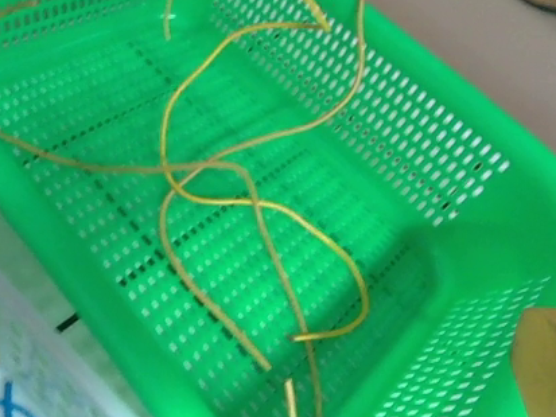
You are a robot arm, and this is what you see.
How far is the fingertip position from the green basket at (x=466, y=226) (centimeters)? Roughly is fine.
=> 29
